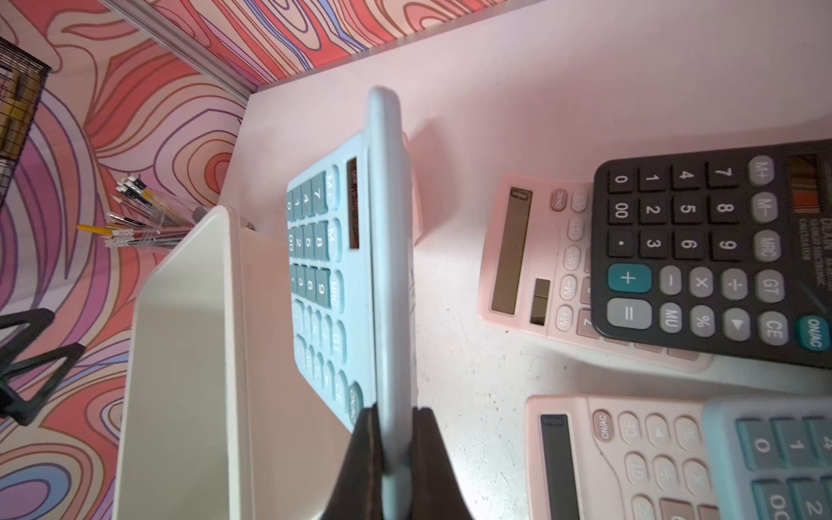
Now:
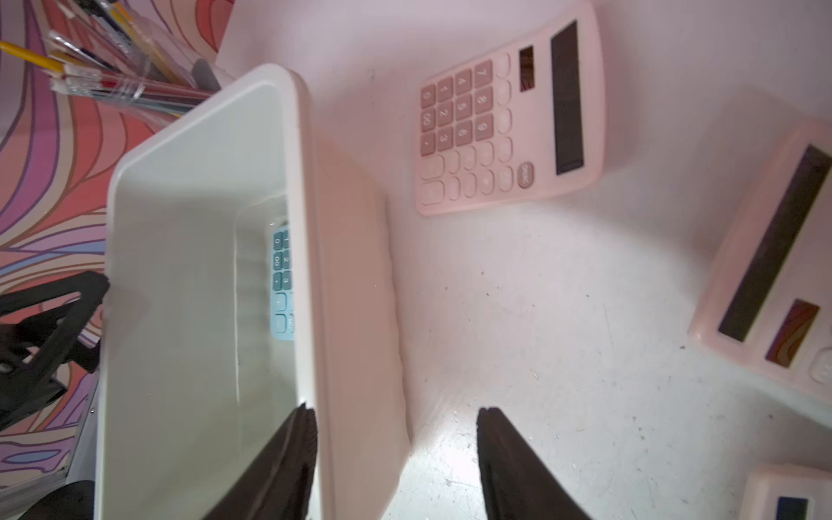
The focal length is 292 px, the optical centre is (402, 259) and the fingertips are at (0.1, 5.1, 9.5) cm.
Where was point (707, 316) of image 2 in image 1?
[481, 301]
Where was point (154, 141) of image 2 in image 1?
[156, 269]
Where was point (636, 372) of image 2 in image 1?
[484, 358]
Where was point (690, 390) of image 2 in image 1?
[517, 362]
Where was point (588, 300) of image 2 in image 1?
[448, 312]
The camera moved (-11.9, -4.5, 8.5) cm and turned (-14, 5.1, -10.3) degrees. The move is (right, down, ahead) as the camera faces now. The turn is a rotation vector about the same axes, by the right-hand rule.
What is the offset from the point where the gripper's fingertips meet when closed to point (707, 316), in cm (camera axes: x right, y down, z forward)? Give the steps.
Same point in image 1: (481, 301)
Lens distortion: small
Corrected for the turn = (481, 301) rotated by (14, -5.1, 10.3) degrees = (451, 240)
Parallax in x = 451 − 707 = -256 px
Pixels from centre = 451 − 402 = 49 px
Depth = (focal length × move right − pixels from centre × move ahead) / parallax = (292 × (-11.9) − 49 × 8.5) / (-256) = (-3474.8 − 416.5) / (-256) = -3891.3 / (-256) = 15.2 cm
Right of the camera ≈ 16.0 cm
Down from the camera ≈ 2.8 cm
From the fingertips = (right, down, depth) − fingertips = (16.0, 2.8, 15.2) − (0.1, 5.1, 9.5) = (15.9, -2.3, 5.7) cm
Between the fingers? no
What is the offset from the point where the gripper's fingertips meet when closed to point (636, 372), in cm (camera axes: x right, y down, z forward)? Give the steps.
Same point in image 1: (484, 358)
Lens distortion: small
Corrected for the turn = (484, 358) rotated by (14, -5.1, 10.3) degrees = (442, 292)
Parallax in x = 442 − 636 = -194 px
Pixels from centre = 442 − 402 = 40 px
Depth = (focal length × move right − pixels from centre × move ahead) / parallax = (292 × (-11.9) − 40 × 8.5) / (-194) = (-3474.8 − 340) / (-194) = -3814.8 / (-194) = 19.7 cm
Right of the camera ≈ 15.9 cm
Down from the camera ≈ 7.1 cm
From the fingertips = (right, down, depth) − fingertips = (15.9, 7.1, 19.7) − (0.1, 5.1, 9.5) = (15.8, 2.0, 10.2) cm
Between the fingers? no
